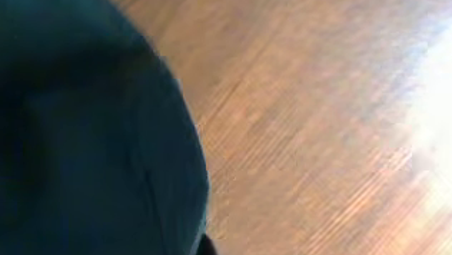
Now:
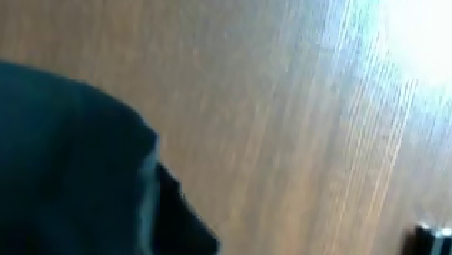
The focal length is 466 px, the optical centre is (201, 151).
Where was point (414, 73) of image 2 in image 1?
out of view
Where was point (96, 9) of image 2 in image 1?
out of view
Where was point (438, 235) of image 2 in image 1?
out of view
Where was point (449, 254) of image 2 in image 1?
out of view
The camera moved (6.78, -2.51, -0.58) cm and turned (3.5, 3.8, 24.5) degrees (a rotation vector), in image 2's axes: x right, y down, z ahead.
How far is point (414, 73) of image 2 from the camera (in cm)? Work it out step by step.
Same point in image 1: out of view, so can't triangulate
Depth by eye ≈ 30.9 cm
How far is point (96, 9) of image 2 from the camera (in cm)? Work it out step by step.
Same point in image 1: out of view, so can't triangulate
Depth by eye ≈ 28.8 cm
